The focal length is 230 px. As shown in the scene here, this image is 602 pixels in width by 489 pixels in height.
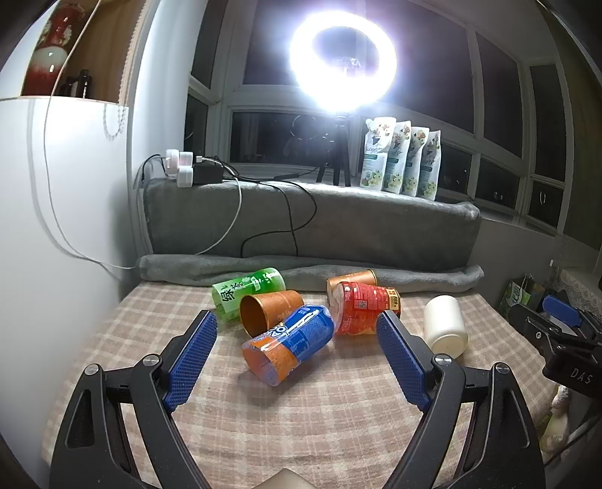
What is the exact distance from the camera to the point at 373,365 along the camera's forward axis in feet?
0.952

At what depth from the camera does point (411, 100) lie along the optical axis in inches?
40.03

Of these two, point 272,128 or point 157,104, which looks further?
point 272,128

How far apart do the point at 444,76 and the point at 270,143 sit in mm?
1232

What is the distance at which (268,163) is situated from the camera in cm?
118.0

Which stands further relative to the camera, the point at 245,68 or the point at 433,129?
the point at 433,129

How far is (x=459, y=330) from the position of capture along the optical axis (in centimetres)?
25.7

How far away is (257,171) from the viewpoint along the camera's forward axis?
3.724 feet

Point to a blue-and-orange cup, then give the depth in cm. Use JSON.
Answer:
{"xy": [288, 343], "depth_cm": 25.2}

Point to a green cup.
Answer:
[248, 292]

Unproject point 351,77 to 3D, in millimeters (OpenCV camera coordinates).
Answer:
(135, -425, 442)

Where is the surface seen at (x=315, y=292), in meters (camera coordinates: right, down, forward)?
(0.037, 0.084, 0.455)

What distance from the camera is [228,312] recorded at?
0.335 meters

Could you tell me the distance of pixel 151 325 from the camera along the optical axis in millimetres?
313

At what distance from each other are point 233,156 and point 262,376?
114.5 centimetres

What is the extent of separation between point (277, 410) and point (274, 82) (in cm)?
129.5

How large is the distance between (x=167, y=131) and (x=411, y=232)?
27.85 inches

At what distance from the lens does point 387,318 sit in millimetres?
103
